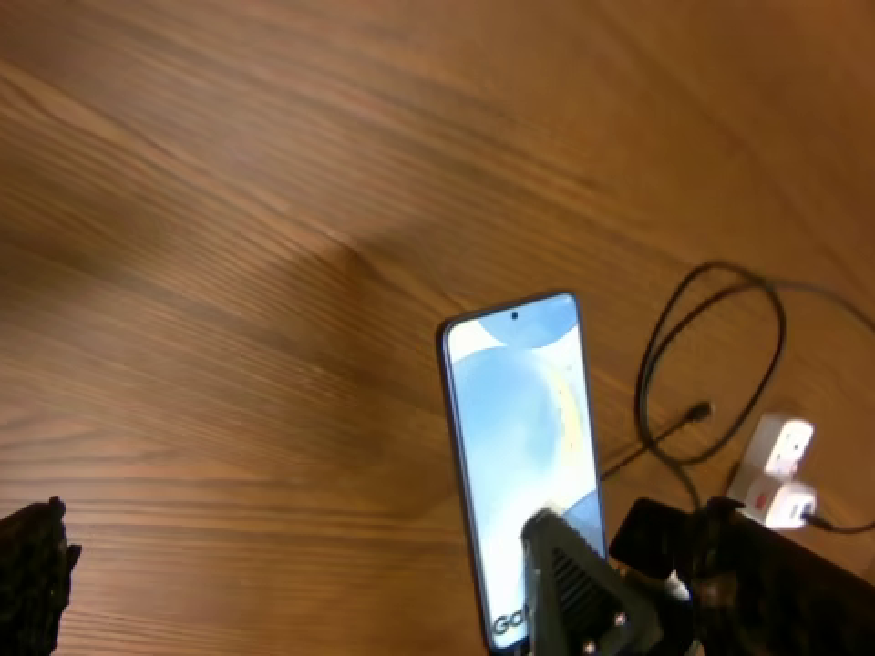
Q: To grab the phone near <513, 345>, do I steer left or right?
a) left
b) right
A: b
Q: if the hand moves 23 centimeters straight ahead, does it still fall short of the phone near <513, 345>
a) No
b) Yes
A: a
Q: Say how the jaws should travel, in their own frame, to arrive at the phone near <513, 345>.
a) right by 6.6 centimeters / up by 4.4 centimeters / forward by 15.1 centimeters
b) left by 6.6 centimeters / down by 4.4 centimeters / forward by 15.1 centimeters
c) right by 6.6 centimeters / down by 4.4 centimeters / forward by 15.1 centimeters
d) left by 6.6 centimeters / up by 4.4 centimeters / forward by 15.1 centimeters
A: c
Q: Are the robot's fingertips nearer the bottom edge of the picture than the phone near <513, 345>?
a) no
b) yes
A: b
